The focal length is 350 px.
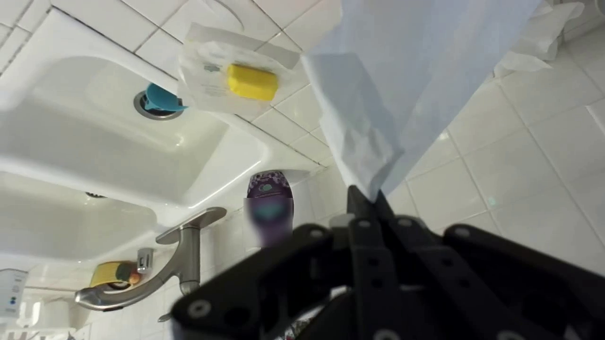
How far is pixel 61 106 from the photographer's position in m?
0.769

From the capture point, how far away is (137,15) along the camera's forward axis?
1.382 ft

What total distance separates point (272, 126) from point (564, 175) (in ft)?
1.592

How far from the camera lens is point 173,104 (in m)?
0.731

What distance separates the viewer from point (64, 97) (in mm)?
756

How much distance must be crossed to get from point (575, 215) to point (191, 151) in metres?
0.839

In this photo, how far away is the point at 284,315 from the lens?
0.351 ft

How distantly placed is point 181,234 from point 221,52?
0.620 meters

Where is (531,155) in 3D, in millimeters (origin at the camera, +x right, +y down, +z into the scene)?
(374, -25, 572)

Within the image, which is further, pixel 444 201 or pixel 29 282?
pixel 29 282

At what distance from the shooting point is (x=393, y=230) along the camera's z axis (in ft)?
0.409

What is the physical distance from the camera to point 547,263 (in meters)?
0.104

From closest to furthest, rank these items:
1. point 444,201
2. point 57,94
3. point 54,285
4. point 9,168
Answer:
1. point 444,201
2. point 9,168
3. point 57,94
4. point 54,285

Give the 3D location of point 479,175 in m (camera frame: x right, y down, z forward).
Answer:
(0.307, 0.009, 0.608)

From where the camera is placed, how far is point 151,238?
1.005 meters

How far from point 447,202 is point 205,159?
58.9cm

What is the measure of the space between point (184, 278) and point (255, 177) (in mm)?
340

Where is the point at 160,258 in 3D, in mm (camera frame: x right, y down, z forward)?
(-441, 269, 1069)

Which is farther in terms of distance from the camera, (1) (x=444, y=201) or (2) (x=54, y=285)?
(2) (x=54, y=285)

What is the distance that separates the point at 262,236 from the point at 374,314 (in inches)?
25.82

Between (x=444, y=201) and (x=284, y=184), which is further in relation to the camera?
(x=284, y=184)

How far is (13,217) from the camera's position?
102.9cm

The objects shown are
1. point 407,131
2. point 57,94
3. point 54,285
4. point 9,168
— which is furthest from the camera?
point 54,285
